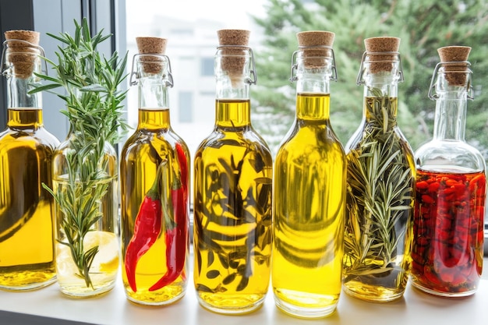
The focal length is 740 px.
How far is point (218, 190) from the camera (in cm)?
68.7
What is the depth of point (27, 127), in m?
0.742
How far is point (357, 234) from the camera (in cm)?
70.7
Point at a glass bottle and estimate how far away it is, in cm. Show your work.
Pixel: (309, 190)
Edges: (304, 316), (316, 31)
Size in pixels = sqrt((316 - 304)**2 + (316 - 31)**2) = 285 px
True size ~ 26.3 cm
Depth = focal length * true size / size in pixels = 740 * 26.3 / 285 = 68.3 cm
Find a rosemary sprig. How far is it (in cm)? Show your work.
Pixel: (86, 133)
Edges: (86, 21), (86, 283)
Size in pixels = 283 - 21 = 262 px
True size ~ 25.3 cm
Depth = focal length * true size / size in pixels = 740 * 25.3 / 262 = 71.5 cm
